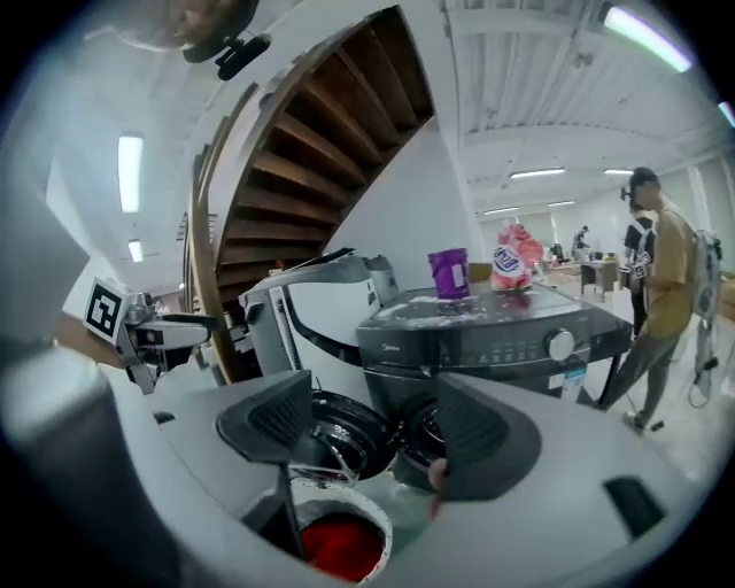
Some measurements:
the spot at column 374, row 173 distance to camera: 163.0 centimetres
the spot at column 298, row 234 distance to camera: 163.6 centimetres
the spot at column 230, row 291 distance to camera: 146.6 centimetres
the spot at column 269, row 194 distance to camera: 111.0 centimetres
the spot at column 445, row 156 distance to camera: 142.2 centimetres
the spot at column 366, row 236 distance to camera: 185.8 centimetres
